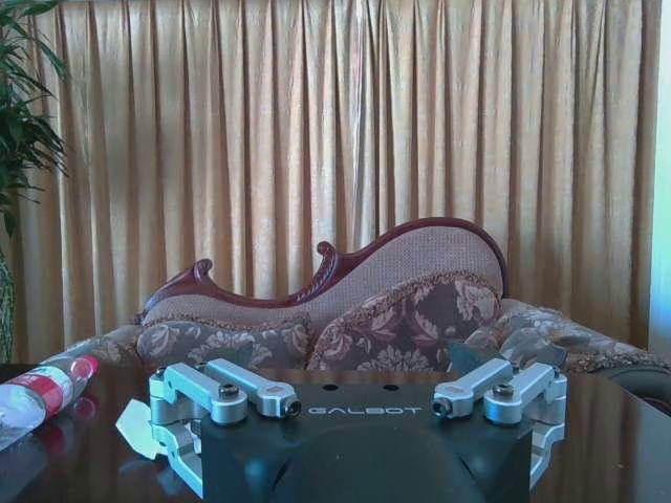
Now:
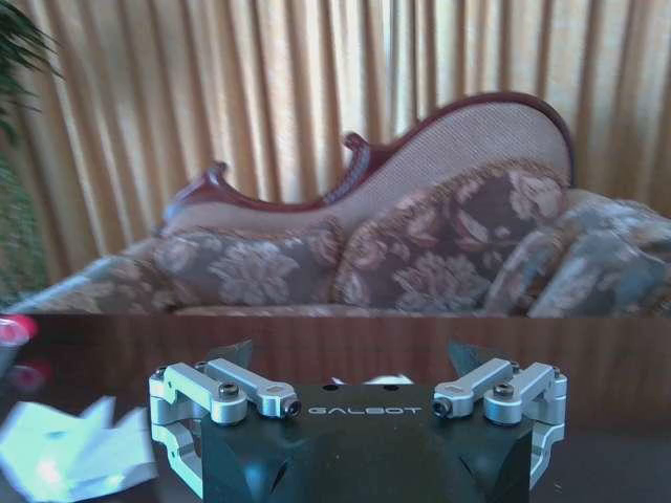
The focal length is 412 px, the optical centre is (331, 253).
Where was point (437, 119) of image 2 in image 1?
[396, 236]
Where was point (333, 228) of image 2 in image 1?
[305, 323]
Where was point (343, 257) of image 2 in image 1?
[313, 348]
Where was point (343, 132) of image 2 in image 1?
[314, 241]
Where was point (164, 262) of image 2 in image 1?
[144, 346]
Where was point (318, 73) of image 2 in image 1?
[295, 192]
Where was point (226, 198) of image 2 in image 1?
[207, 291]
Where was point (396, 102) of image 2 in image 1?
[361, 219]
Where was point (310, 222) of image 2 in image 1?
[284, 316]
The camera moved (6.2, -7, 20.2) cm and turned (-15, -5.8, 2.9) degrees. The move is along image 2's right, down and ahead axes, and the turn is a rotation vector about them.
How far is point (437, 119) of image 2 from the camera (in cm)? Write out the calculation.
Same point in image 1: (396, 236)
Lens distortion: small
With the camera's turn undone = (396, 236) rotated by (15, 5.8, -2.9) degrees = (440, 118)
Disparity in x = 440 - 437 = 3 px, too small to triangulate
Depth by eye: about 152.7 cm
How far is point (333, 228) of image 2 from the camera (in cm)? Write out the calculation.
Same point in image 1: (305, 323)
Lens distortion: small
With the camera's turn undone = (305, 323) rotated by (15, 5.8, -2.9) degrees = (348, 214)
Disparity in x = 348 - 333 = 15 px
Pixels from centre = 348 - 331 = 17 px
Depth = (focal length * move right - pixels from centre * move ahead) / disparity = (412 * 6.2 - 17 * 20.2) / 15 = (2554.4 - 343.4) / 15 = 2211 / 15 = 147.4 cm
